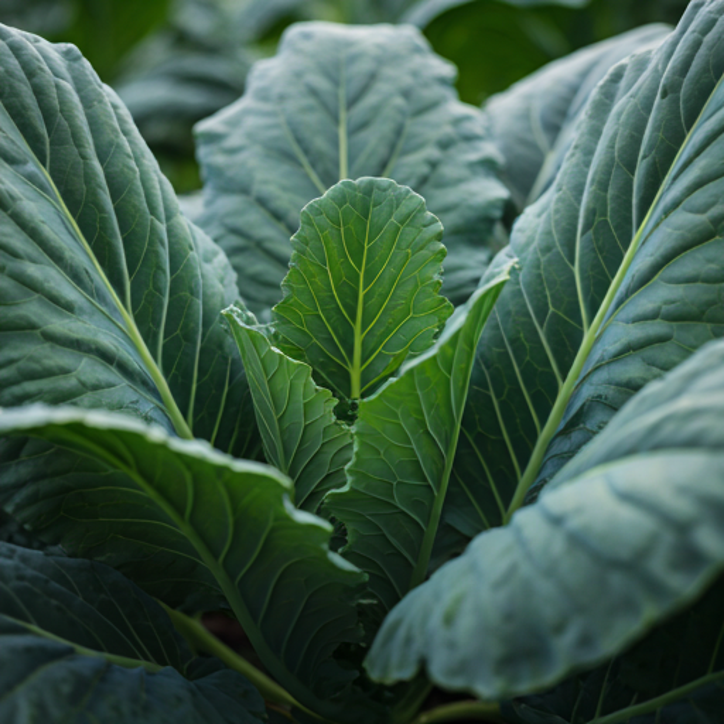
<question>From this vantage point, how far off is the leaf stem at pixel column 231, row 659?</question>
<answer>49.1 centimetres.</answer>
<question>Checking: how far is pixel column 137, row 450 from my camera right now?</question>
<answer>36.7 centimetres.</answer>
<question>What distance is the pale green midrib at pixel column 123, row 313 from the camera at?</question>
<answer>46.0 centimetres.</answer>
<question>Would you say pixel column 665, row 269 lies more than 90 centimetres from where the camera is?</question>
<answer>Nope.</answer>
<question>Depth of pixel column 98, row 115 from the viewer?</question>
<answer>45.5 centimetres.</answer>
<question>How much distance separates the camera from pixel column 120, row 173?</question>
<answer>45.6 centimetres.</answer>
